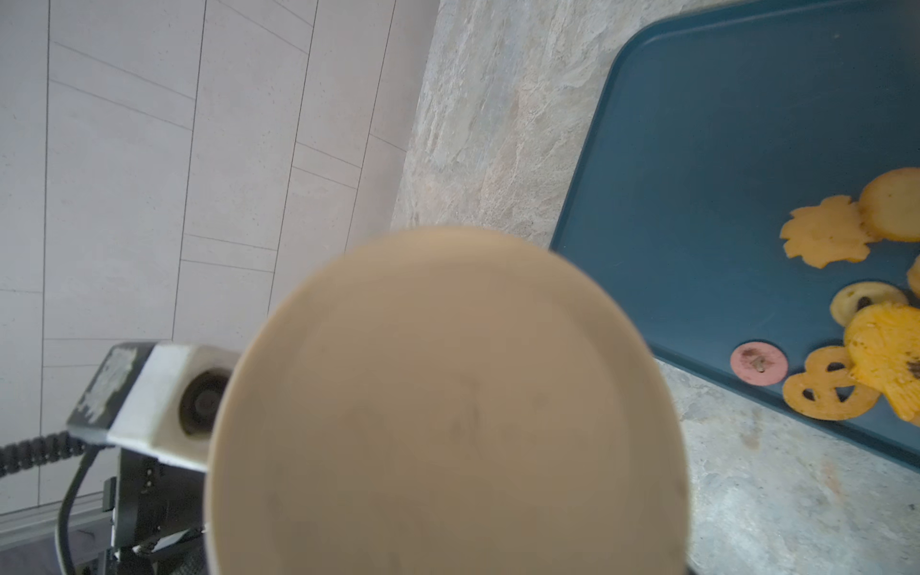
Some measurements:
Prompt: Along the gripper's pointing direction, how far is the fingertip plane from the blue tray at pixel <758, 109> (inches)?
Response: 9.0 inches

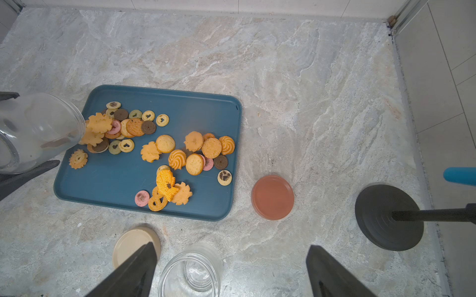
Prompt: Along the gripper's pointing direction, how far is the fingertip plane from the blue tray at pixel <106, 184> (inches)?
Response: 9.2 inches

